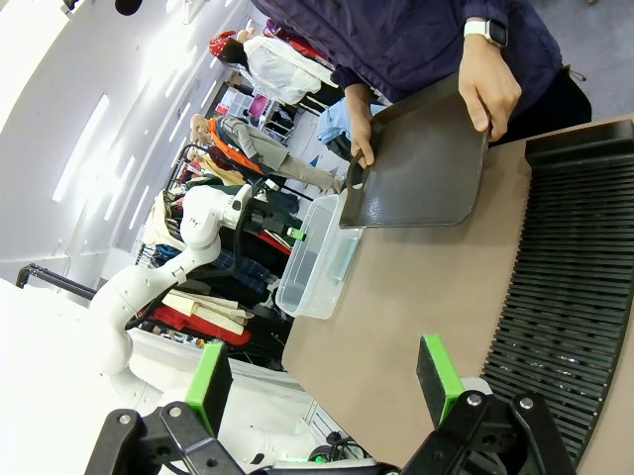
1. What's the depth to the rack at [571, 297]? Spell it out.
fourteen inches
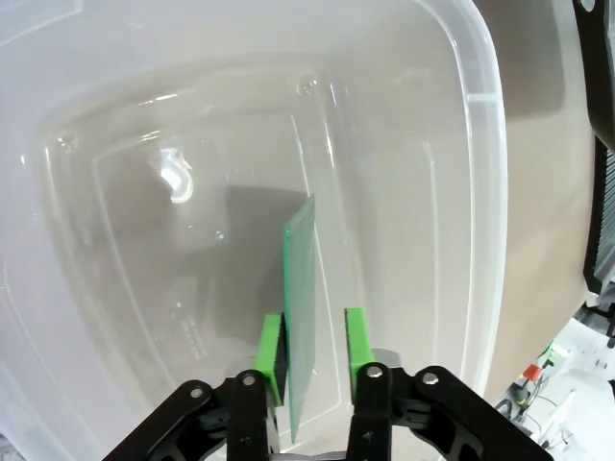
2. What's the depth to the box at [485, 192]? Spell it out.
five inches
